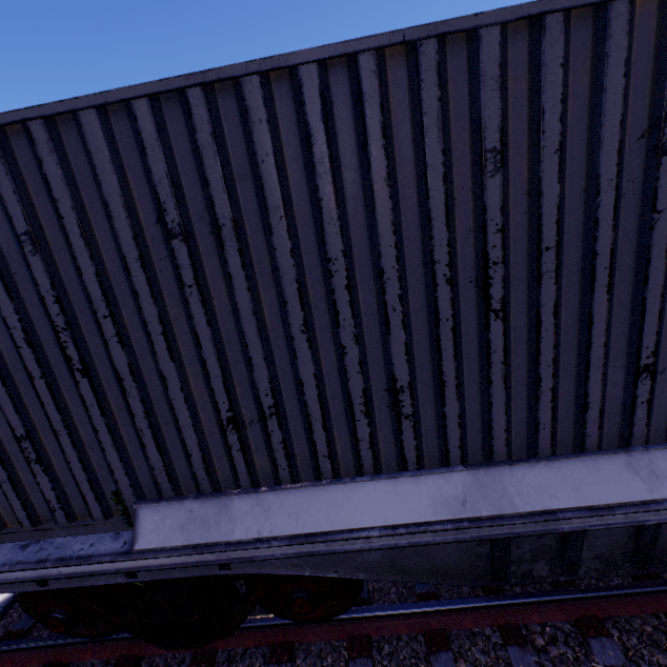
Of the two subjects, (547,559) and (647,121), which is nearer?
(647,121)

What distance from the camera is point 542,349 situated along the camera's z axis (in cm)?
195

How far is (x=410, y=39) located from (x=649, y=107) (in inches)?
47.0

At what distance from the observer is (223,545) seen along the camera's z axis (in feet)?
7.14

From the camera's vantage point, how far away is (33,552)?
7.77 ft

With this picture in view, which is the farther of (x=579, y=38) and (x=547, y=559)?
(x=547, y=559)

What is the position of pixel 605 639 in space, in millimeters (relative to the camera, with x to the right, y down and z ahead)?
(2051, 2306, 2545)

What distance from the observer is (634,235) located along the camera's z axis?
1789mm

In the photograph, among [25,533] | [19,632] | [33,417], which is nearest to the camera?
[33,417]

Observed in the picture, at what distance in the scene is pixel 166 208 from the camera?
1792mm

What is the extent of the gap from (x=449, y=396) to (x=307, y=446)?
3.17ft

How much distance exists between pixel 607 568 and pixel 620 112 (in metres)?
2.79

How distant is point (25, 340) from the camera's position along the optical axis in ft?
6.67

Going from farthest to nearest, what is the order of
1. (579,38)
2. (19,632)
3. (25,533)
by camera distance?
(19,632) → (25,533) → (579,38)

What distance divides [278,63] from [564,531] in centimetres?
301

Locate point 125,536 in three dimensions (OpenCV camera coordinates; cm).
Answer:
(-147, 144, 238)

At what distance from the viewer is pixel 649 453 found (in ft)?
6.77

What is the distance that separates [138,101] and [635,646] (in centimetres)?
480

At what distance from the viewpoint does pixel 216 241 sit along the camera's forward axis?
1.85 m

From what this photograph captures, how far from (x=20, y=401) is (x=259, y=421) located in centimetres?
156

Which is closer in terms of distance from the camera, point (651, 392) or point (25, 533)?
point (651, 392)

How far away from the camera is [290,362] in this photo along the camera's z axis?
6.73 feet

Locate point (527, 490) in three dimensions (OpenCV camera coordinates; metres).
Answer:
(1.20, 0.97, 2.08)
